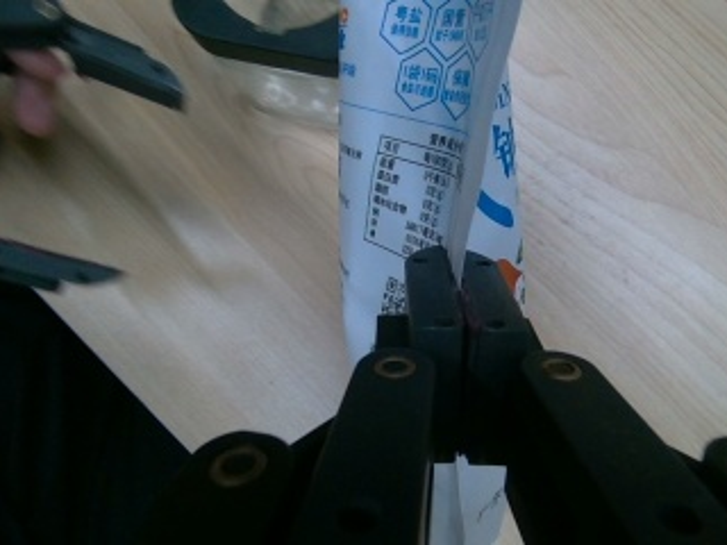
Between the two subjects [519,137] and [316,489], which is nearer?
[316,489]

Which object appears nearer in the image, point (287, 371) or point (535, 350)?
point (535, 350)

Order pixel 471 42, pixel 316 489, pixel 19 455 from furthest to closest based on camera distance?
pixel 19 455 > pixel 471 42 > pixel 316 489

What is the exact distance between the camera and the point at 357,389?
6.9 cm

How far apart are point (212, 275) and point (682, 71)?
25.8cm

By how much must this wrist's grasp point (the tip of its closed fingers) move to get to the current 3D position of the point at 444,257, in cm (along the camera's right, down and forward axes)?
(0.0, -1.2, 0.0)

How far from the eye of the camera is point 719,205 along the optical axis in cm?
23.3

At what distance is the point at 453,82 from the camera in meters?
0.113

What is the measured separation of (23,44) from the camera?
17.4cm

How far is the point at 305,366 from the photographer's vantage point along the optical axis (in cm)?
24.5

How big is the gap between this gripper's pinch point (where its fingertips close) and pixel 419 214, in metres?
0.025

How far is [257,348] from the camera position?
9.73 inches

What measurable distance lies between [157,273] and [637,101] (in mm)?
255

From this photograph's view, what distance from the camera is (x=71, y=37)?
17.6 centimetres

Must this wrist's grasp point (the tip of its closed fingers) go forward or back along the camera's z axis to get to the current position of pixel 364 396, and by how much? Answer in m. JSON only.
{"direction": "back", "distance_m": 0.044}

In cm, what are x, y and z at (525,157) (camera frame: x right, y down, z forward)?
(8.1, -5.8, 24.1)

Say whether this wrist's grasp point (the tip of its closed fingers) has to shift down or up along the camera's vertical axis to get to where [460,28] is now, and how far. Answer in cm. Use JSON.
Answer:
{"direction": "up", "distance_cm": 6.3}

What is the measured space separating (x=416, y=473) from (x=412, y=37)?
0.096 metres

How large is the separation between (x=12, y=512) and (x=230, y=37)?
276 millimetres

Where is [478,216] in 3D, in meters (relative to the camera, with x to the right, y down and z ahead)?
(0.029, -0.014, 0.123)

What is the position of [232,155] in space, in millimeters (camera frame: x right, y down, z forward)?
(-64, -58, 251)

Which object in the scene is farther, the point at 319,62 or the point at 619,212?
the point at 619,212

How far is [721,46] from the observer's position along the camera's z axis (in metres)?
0.235

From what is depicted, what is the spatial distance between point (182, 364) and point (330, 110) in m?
0.145

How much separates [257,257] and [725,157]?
241 millimetres

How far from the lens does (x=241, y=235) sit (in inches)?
9.83

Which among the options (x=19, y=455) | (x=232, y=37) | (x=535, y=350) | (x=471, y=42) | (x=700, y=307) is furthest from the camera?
(x=19, y=455)
